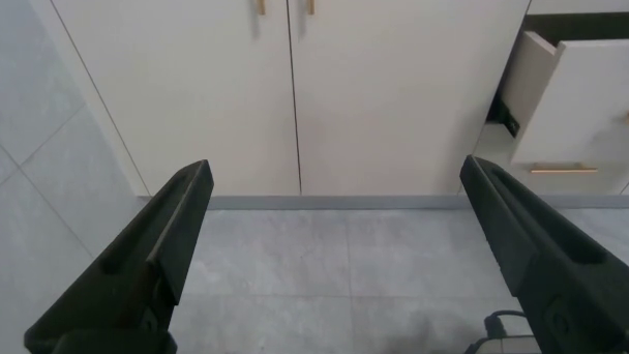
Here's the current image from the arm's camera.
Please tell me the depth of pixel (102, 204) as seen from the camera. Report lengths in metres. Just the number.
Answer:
0.778
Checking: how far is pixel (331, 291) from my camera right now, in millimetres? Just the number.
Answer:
851
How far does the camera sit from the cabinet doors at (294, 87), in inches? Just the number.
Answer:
27.9
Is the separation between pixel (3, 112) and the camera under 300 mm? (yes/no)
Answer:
No.
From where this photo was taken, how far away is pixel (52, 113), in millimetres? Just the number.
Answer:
634
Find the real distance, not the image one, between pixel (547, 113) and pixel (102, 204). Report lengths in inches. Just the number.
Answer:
37.6
